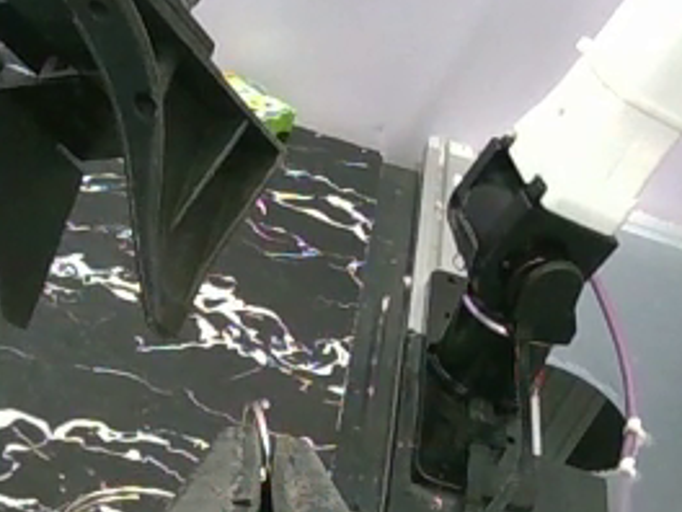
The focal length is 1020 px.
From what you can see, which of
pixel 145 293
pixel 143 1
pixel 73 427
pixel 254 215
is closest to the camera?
pixel 143 1

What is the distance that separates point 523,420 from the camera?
1.947ft

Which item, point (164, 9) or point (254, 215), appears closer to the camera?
point (164, 9)

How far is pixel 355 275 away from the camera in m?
0.689

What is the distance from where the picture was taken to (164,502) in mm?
486

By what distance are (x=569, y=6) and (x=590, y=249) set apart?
31.6 centimetres

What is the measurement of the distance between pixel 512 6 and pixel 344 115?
15.8 centimetres

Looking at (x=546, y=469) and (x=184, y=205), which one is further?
(x=546, y=469)

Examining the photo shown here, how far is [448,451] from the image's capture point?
1.872 feet

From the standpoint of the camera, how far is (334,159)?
0.807 metres

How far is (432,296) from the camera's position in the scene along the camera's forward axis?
0.688 metres

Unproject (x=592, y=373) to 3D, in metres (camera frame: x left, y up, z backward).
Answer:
(-0.168, -0.079, -0.684)

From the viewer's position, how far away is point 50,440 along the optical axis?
496mm

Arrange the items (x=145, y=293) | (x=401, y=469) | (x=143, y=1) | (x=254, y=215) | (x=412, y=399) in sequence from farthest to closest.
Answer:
(x=254, y=215)
(x=412, y=399)
(x=401, y=469)
(x=145, y=293)
(x=143, y=1)

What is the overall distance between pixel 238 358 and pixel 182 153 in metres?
0.262

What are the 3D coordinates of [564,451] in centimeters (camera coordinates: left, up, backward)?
(-13.3, -11.7, -60.7)

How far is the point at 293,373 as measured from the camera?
1.938 feet

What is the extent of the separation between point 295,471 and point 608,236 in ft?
1.432

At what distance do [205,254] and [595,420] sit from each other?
365 millimetres

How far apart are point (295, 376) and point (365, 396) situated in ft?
0.141

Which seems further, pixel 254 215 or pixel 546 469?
pixel 254 215

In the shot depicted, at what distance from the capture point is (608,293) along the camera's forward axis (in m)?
0.770

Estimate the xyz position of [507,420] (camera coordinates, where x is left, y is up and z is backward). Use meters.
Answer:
(-0.098, -0.097, -0.599)
